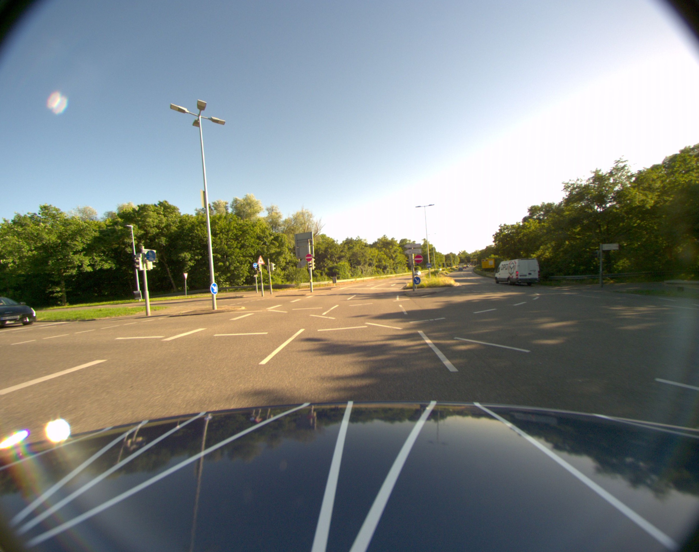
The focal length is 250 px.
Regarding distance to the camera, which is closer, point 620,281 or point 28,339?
point 28,339

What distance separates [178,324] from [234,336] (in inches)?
178

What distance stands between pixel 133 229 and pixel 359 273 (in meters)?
39.8

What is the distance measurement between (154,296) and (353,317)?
35.5m

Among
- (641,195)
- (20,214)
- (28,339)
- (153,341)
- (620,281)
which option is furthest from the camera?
(20,214)

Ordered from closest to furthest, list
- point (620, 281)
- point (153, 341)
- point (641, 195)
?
point (153, 341)
point (641, 195)
point (620, 281)

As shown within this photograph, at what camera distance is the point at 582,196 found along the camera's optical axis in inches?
880

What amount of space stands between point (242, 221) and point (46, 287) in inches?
1066

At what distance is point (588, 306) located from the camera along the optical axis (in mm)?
10156

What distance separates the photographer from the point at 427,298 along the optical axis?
605 inches

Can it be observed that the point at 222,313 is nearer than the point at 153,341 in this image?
No

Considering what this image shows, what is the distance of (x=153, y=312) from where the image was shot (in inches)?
581

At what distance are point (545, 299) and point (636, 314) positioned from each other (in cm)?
480

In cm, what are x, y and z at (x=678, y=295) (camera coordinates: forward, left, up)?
(1231, -1642, -82)

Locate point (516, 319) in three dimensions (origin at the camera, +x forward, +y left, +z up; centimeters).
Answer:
(819, -551, -135)

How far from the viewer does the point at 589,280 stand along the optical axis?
866 inches

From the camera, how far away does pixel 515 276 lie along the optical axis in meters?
23.9

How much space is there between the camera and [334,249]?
186 ft

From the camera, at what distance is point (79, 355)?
6.12 meters

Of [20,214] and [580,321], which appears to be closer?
[580,321]

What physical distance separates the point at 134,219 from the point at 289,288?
2197 cm

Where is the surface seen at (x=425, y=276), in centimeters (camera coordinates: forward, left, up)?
(3110, -951, 28)

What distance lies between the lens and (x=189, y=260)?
3267 cm
